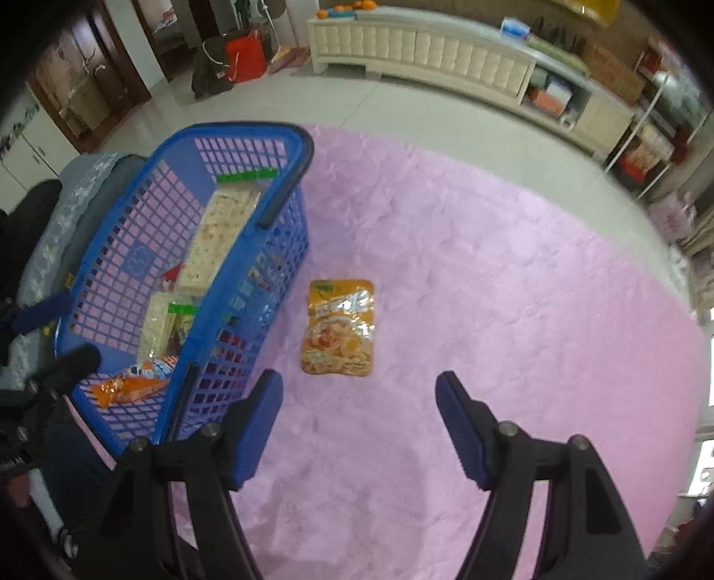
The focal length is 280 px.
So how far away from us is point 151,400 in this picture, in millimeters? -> 200mm.
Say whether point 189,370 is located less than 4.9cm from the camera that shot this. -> No.
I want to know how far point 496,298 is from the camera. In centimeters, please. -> 22.2cm.
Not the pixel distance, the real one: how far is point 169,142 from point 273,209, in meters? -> 0.180m.
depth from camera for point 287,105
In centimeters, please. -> 101.0cm.
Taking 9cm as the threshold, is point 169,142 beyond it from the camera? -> Yes.
